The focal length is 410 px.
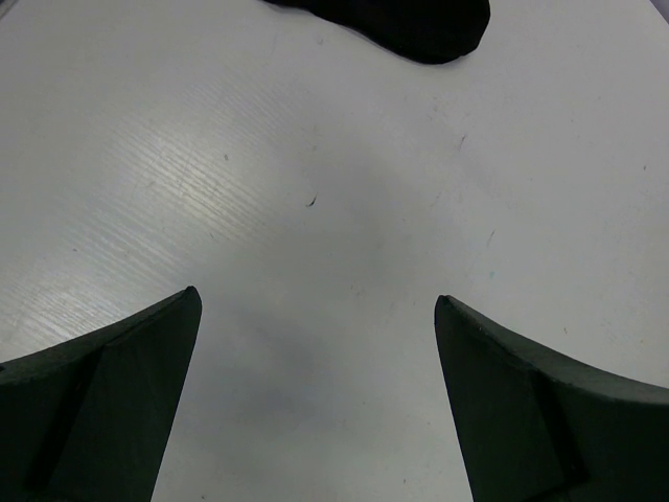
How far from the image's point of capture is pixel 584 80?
0.392 metres

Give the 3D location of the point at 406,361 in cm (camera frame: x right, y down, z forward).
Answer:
(6.0, 8.8, 33.6)

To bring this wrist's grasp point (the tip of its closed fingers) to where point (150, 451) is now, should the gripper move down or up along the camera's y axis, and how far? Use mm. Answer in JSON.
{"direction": "down", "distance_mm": 36}

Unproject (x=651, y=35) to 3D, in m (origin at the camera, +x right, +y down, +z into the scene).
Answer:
(0.330, -0.226, 0.420)

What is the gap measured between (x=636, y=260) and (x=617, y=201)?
0.067 m

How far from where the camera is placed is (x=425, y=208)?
0.339m

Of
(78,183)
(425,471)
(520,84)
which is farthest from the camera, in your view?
(520,84)

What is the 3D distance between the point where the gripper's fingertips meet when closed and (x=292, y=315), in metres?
0.160

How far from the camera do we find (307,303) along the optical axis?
0.308 m

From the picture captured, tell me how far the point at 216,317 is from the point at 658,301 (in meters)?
0.452

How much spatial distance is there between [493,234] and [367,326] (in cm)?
14.2

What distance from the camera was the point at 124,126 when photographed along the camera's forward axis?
267mm

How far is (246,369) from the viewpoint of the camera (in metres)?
0.295

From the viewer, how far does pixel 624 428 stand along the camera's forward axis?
5.3 centimetres

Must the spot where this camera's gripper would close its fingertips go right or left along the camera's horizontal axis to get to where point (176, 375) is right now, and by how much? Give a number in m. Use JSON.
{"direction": "left", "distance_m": 0.044}

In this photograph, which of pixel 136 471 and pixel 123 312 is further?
pixel 123 312

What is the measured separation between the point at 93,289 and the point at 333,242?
0.548 ft

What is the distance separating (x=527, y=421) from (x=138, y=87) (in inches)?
11.45

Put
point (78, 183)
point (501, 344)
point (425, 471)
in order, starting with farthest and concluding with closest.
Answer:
point (425, 471) > point (78, 183) > point (501, 344)

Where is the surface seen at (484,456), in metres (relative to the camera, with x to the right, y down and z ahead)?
(0.038, 0.050, 0.101)

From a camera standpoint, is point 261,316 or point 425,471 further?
point 425,471

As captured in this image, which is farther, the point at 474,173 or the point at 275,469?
the point at 474,173

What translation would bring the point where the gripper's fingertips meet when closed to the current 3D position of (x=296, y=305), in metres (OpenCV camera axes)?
(-0.021, 0.021, 0.156)

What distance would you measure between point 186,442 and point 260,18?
1.004 feet

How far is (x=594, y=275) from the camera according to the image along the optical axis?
401 mm

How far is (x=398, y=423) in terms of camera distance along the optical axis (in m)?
0.335

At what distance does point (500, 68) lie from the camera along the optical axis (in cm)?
36.0
